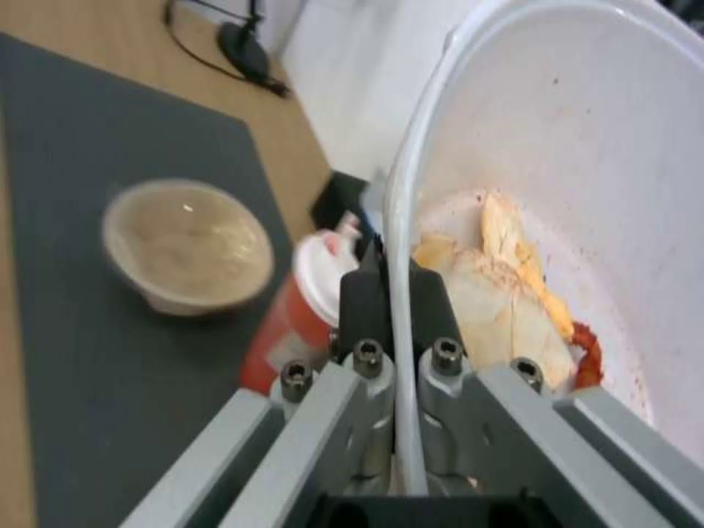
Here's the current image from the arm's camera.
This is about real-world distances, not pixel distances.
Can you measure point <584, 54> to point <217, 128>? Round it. 24 inches
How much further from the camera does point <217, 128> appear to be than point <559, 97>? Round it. 18 inches
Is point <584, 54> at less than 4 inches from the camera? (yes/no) No
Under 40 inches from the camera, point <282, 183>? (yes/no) Yes
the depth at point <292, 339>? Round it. 15 inches
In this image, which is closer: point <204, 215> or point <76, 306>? Point <76, 306>
